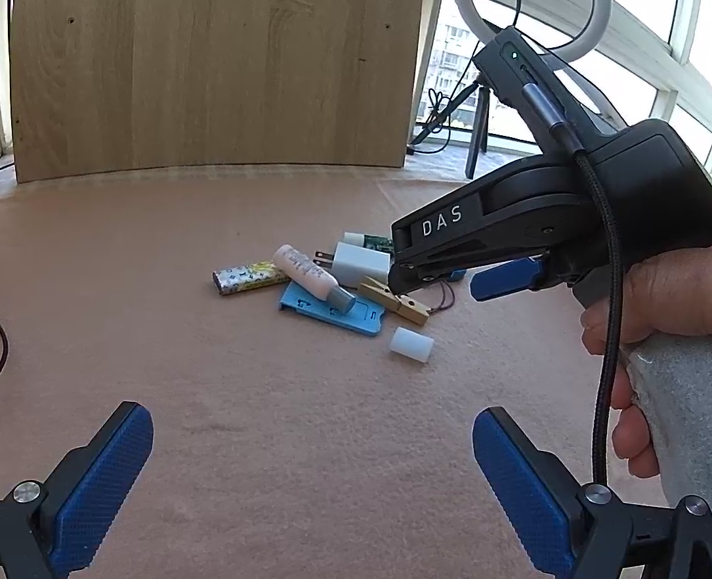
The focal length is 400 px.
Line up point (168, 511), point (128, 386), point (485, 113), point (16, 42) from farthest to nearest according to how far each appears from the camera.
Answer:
point (485, 113), point (16, 42), point (128, 386), point (168, 511)

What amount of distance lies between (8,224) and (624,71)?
4.323ft

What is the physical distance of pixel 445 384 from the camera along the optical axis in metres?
0.275

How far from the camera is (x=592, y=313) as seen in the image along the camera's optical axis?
0.134 meters

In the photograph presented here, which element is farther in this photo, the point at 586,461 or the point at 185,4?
the point at 185,4

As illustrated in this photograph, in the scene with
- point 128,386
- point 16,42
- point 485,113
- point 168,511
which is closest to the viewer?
point 168,511

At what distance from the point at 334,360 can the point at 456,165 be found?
1.601 feet

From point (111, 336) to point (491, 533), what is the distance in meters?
0.276

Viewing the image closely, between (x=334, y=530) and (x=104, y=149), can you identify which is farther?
(x=104, y=149)

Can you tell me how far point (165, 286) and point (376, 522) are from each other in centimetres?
23.1

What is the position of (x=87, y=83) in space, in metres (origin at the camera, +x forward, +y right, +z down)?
(0.364, -0.320, -0.255)

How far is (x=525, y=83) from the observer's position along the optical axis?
136 millimetres

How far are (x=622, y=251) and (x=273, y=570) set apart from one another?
198mm

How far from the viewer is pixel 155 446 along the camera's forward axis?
7.62 inches

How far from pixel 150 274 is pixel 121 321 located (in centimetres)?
5.8

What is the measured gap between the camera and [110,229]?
1.106 ft

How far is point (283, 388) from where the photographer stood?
0.806 feet

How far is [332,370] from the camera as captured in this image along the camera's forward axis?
26.6 centimetres

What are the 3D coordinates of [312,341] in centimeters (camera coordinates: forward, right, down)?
(28.2, -3.0, 3.6)

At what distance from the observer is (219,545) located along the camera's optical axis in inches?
6.35

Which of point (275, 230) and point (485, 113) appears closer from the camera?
point (275, 230)

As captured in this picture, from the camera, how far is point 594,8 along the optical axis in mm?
422

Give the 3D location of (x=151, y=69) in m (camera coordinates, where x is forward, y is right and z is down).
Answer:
(0.391, -0.241, -0.270)
